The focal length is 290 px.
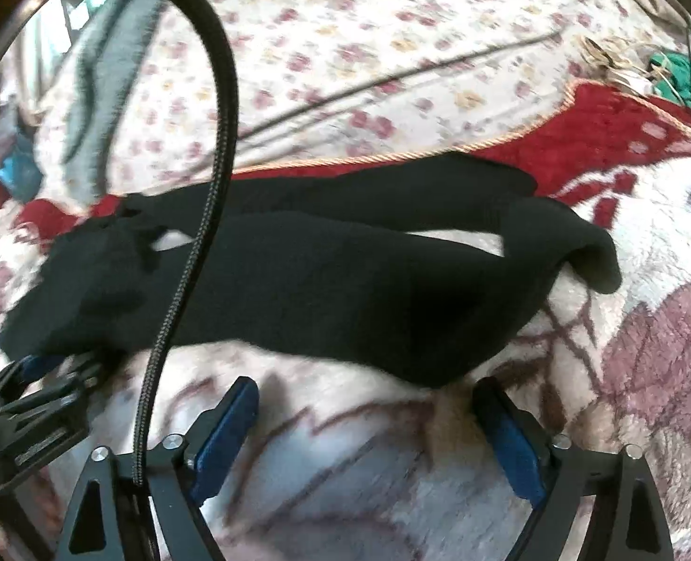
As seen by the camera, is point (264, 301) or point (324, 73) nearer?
point (264, 301)

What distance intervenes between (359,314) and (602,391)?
0.141 m

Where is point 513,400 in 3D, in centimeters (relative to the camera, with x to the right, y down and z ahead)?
(7.8, 5.4, 11.1)

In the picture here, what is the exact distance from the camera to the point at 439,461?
0.094 m

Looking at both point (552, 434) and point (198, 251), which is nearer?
point (198, 251)

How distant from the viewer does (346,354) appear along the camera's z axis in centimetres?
12.6

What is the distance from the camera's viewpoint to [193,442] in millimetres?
69

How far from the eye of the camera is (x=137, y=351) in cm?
13.8

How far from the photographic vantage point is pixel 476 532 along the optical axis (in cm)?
7.2

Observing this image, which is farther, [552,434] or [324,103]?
[324,103]

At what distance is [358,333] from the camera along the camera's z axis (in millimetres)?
124

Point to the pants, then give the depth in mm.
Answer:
(339,294), 127 mm

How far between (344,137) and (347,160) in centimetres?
3.0

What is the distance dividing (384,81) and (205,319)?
28.4 cm

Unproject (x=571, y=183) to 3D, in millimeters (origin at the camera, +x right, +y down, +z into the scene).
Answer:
(179, -82, 172)

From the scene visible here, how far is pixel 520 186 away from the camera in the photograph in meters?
0.205

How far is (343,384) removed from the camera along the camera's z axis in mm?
122

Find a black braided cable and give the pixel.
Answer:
(190, 273)

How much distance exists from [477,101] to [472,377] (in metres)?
0.277
